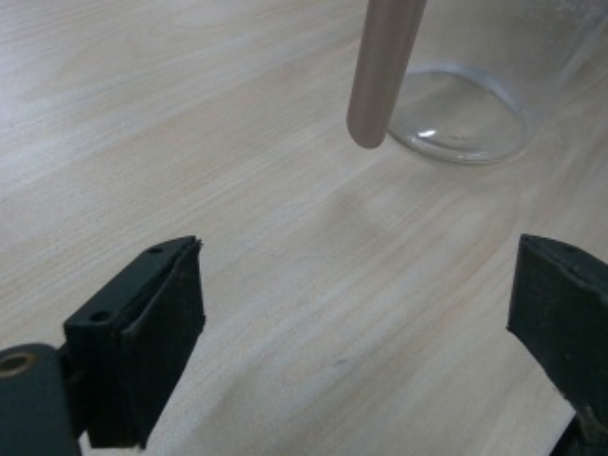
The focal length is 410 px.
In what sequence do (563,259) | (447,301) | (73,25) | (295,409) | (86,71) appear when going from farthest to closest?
(73,25) → (86,71) → (447,301) → (295,409) → (563,259)

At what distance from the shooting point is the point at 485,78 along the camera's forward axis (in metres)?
0.173

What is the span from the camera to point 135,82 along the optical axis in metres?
0.207

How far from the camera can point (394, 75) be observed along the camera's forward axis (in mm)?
130

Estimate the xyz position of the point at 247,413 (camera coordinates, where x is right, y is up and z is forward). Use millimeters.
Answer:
(-16, -54, 120)

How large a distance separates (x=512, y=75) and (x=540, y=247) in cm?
11.9

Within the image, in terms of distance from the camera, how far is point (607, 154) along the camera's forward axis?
0.627 feet

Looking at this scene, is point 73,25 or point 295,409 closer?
point 295,409

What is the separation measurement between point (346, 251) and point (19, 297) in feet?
0.362

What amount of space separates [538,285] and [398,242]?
7.7cm

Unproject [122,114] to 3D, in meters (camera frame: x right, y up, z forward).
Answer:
(-0.083, 0.052, 0.192)

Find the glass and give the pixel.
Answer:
[464,109]

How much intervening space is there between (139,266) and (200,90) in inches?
5.72

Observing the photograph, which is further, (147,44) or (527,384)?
(147,44)

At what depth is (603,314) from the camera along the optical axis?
0.064 metres

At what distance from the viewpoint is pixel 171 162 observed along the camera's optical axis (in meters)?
0.176

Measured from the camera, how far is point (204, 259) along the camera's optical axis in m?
0.149

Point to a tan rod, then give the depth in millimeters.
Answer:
(382, 65), 128 millimeters

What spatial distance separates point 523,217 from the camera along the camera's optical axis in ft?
0.545
